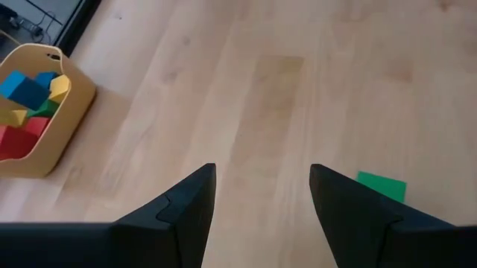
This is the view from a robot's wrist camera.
**Question:** How far left or right should I steer the arm to line up with the green block seen at (391, 187)?
**Answer:** I'd say 0.090m right.

**Question:** Looking at the image, how far left or right of the fingertips is the small blue wooden block seen at (20, 89)?
**Answer:** It's 0.251m left.

**Question:** How far is the fingertip position from the yellow bin seen at (28, 59)?
**Answer:** 0.353m.

**Question:** How much more must the gripper move forward for its fingers to be level with the small blue wooden block seen at (20, 89)?
**Answer:** The small blue wooden block seen at (20, 89) is 0.165m ahead.

**Question:** Up-down offset from the TCP line to the green block seen at (391, 187), per the wrist camera?
**Answer:** Move 0.031m down.

**Question:** Measured only along the gripper's pointing direction, how far away from the fingertips is the green block seen at (391, 187)?
**Answer:** 0.041m.

